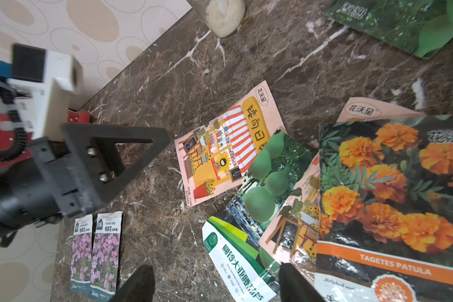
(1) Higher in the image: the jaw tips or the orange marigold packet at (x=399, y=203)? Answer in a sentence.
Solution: The orange marigold packet at (x=399, y=203) is higher in the image.
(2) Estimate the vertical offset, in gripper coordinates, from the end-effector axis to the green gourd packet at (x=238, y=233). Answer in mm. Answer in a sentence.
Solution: For the arm to point straight at the green gourd packet at (x=238, y=233), its up/down shift in the gripper frame is 85 millimeters down.
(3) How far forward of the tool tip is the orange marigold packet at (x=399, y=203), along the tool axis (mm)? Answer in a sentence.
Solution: Counting only the direction the gripper points, the orange marigold packet at (x=399, y=203) is ahead of the jaw tips by 65 millimeters.
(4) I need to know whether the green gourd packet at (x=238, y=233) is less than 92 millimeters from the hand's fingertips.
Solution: No.
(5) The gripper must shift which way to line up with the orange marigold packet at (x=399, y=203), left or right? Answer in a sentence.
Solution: To reach the orange marigold packet at (x=399, y=203), the hand has to go right.
